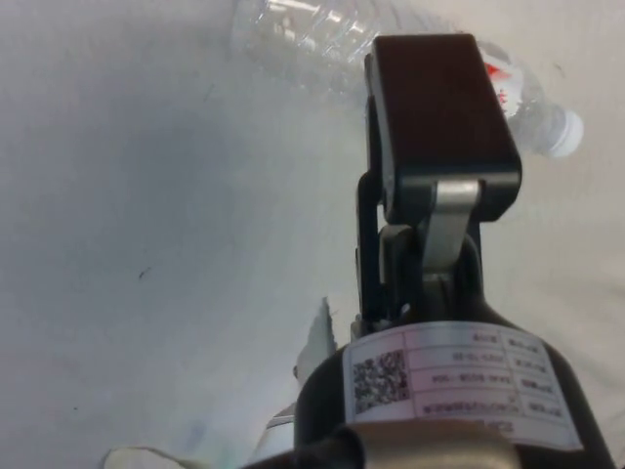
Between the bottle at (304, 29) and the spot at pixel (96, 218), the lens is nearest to the bottle at (304, 29).
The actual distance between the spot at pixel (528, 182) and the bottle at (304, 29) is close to 24.6 cm.
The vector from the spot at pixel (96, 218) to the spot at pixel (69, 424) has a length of 29.0 cm.
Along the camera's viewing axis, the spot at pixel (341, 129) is 40.7 cm out.
